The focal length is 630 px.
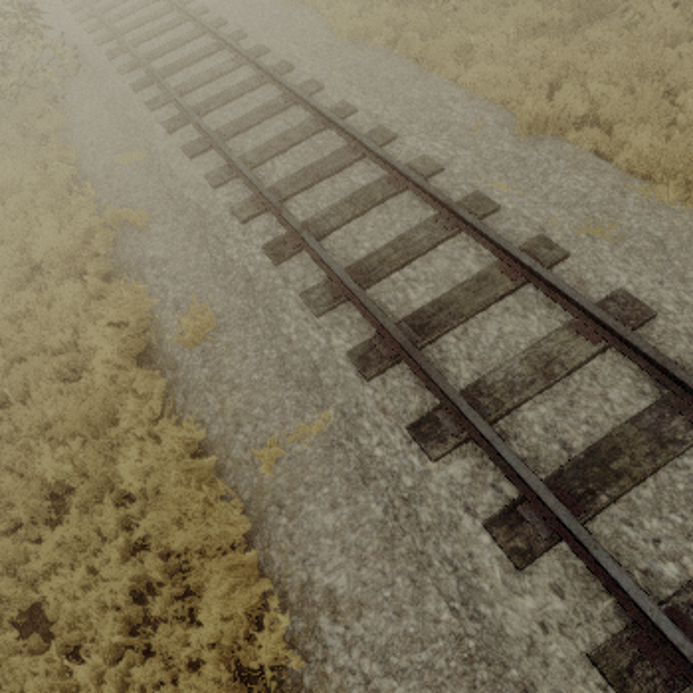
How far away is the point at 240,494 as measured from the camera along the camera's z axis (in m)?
6.16

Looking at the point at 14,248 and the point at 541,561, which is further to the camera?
the point at 14,248

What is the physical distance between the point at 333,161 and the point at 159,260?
275cm

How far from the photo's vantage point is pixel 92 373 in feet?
25.2

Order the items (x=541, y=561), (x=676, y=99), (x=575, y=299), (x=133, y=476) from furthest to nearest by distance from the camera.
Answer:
(x=676, y=99)
(x=133, y=476)
(x=575, y=299)
(x=541, y=561)

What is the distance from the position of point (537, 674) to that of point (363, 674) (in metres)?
1.20

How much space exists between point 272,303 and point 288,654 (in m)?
3.48

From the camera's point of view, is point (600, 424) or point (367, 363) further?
point (367, 363)

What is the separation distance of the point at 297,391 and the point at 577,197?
3934mm

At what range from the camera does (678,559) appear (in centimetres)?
497

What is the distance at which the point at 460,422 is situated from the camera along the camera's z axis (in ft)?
19.0

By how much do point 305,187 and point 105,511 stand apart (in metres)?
4.62

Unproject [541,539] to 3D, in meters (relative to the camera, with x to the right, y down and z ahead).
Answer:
(1.41, 1.38, 5.14)

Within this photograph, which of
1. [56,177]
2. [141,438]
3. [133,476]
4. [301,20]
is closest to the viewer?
[133,476]

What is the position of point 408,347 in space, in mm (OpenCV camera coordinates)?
(565, -32, 6181)

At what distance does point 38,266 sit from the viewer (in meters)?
9.70

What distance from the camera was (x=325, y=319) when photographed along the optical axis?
22.6 ft

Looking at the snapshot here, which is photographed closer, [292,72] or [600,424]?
[600,424]

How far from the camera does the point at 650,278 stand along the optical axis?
6470 millimetres

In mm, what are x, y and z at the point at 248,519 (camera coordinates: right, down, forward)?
(-925, 1535, 6005)

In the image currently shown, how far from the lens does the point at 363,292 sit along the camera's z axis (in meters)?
6.71

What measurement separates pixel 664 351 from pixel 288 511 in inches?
141

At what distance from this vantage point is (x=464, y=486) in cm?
555
